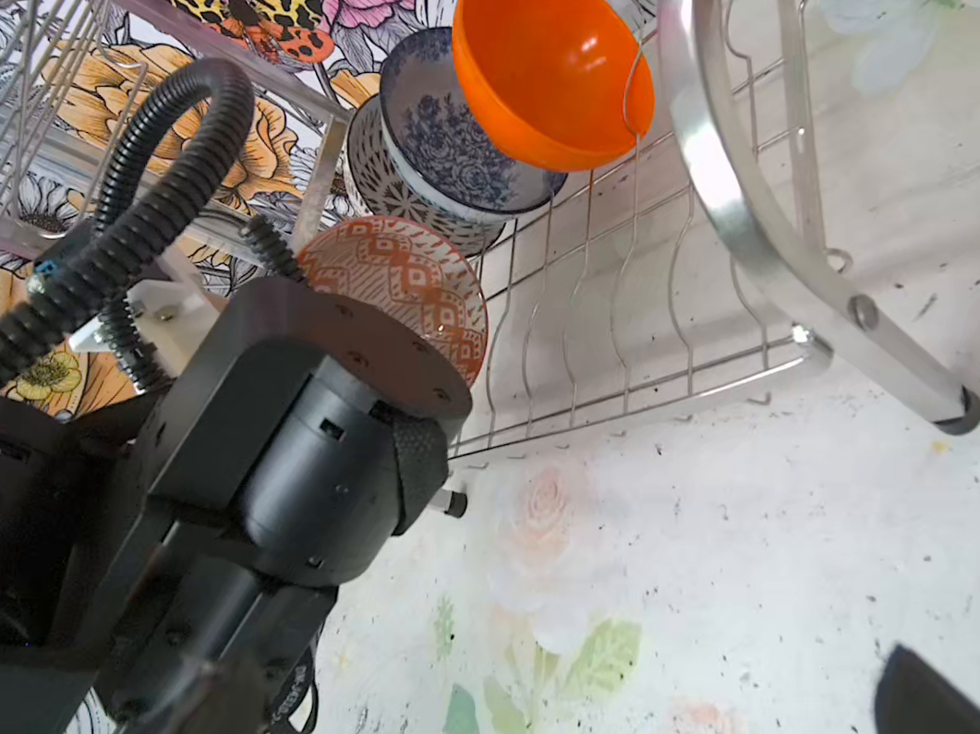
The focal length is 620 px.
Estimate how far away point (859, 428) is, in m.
0.24
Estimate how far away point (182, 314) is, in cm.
25.1
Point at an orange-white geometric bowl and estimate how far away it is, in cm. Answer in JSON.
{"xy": [382, 262], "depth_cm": 37.3}
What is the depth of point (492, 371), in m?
0.45
